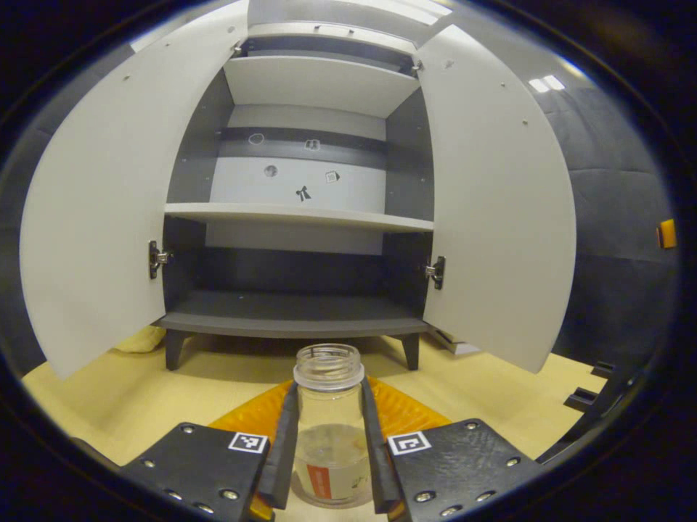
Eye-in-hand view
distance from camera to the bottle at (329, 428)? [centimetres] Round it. 9
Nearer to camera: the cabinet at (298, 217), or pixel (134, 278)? pixel (134, 278)
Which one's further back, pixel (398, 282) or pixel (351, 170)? pixel (351, 170)
